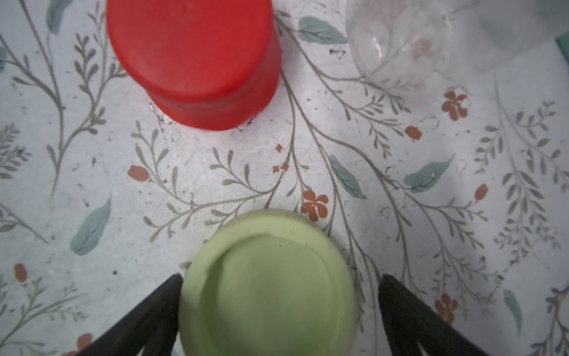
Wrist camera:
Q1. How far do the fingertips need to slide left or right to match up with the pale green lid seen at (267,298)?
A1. Left 7 mm

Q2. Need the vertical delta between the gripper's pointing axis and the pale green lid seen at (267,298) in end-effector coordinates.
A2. Down 3 mm

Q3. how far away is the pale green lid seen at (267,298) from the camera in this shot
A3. 93 mm

